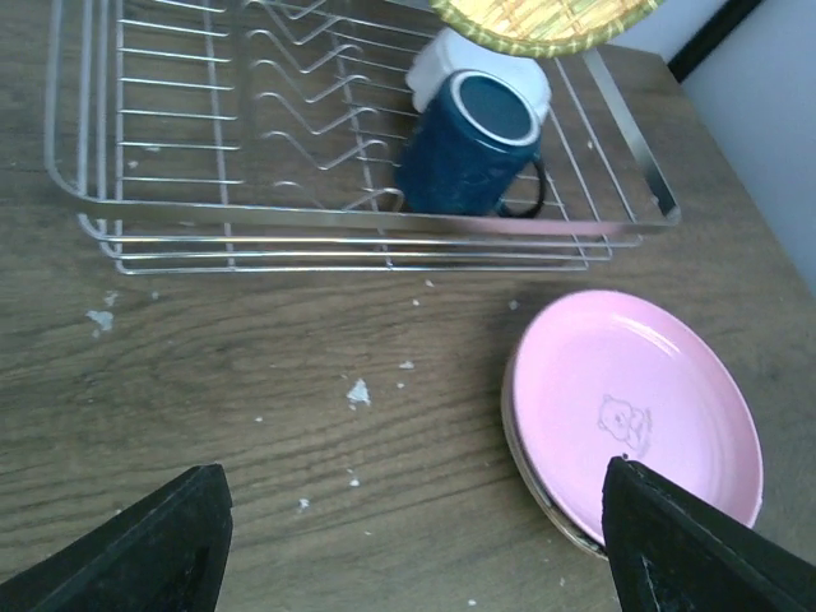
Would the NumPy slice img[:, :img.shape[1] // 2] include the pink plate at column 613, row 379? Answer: No.
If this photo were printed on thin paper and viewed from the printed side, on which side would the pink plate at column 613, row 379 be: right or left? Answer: Right.
